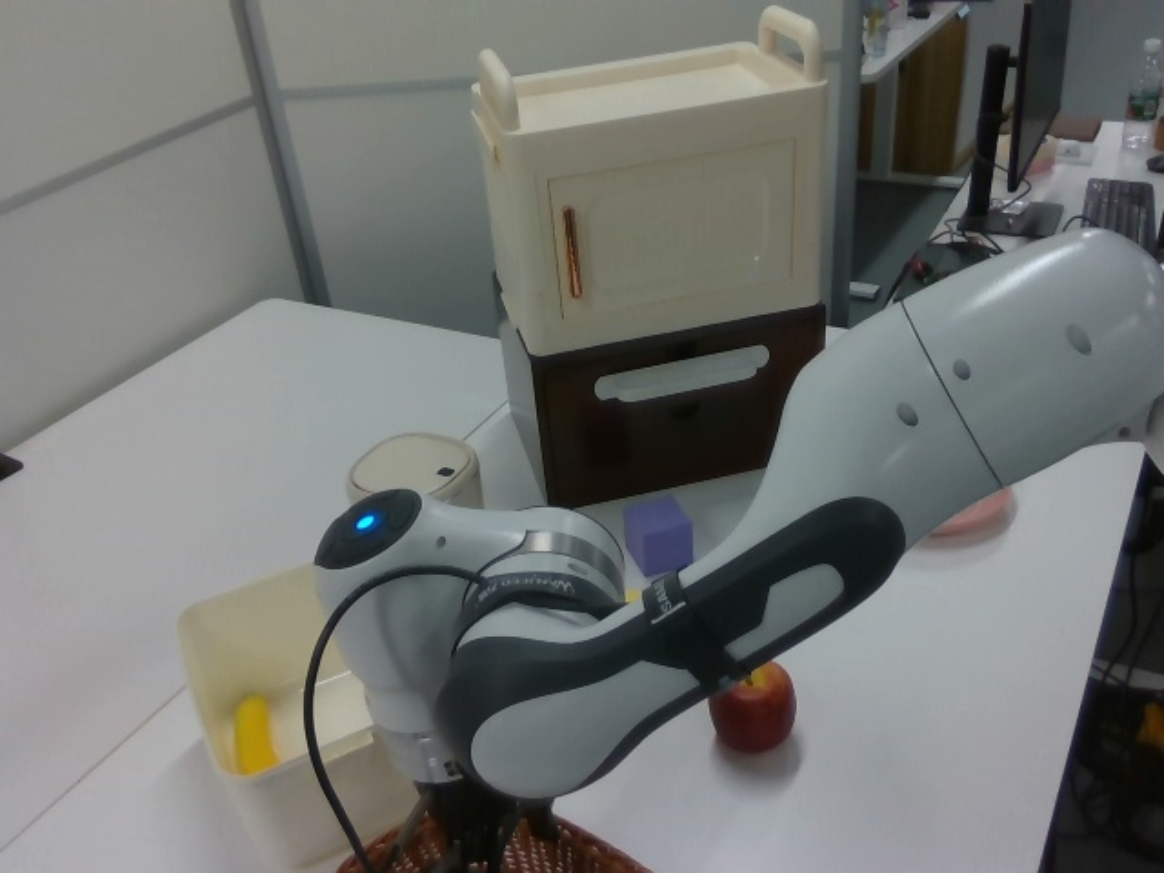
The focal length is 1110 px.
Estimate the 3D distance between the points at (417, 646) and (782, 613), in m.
0.218
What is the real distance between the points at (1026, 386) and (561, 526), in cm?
26.5
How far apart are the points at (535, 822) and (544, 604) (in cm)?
32.5
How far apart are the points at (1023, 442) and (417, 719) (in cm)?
37.5
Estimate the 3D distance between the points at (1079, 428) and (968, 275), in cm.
9.1
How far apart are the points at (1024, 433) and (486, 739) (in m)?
0.299
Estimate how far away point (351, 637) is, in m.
0.633
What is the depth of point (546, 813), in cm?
82.5
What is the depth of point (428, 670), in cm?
64.3
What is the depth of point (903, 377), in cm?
53.5
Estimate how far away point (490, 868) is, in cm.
74.9
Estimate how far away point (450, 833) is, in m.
0.732
